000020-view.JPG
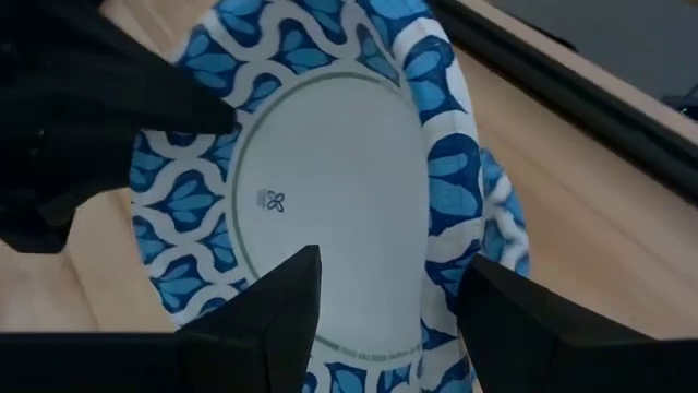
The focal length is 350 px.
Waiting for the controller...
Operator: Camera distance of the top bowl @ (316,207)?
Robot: Looking through the camera, the top bowl @ (316,207) is about 0.157 m away.
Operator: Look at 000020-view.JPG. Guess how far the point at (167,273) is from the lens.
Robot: From the lens, the point at (167,273) is about 0.166 m away.
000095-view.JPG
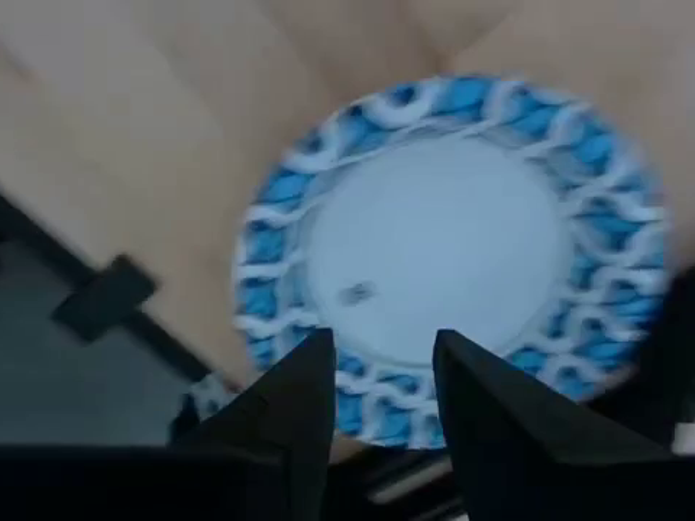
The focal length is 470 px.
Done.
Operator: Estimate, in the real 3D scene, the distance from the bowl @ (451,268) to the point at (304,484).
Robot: The point at (304,484) lies at a distance from the bowl @ (451,268) of about 0.185 m.
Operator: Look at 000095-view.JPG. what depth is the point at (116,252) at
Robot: The camera is separated from the point at (116,252) by 0.237 m.
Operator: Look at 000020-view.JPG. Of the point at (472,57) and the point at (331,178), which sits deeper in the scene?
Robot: Between the point at (472,57) and the point at (331,178), the object deeper in the scene is the point at (472,57).
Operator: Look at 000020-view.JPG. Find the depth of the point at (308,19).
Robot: In camera coordinates, the point at (308,19) has a depth of 0.131 m.
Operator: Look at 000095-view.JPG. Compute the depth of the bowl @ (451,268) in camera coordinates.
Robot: The bowl @ (451,268) sits 0.237 m from the camera.
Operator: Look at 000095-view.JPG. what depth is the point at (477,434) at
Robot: The range from the camera to the point at (477,434) is 0.078 m.
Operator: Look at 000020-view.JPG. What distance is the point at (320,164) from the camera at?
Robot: The camera's distance to the point at (320,164) comes out to 0.154 m.
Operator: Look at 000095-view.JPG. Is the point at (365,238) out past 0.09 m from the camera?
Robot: Yes
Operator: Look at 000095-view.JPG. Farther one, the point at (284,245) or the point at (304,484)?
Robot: Given the point at (284,245) and the point at (304,484), the farther one from the lens is the point at (284,245).
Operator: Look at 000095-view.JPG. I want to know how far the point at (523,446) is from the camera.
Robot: Judging by eye, the point at (523,446) is 0.062 m from the camera.
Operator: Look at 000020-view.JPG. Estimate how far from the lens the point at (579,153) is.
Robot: The point at (579,153) is at a depth of 0.221 m.
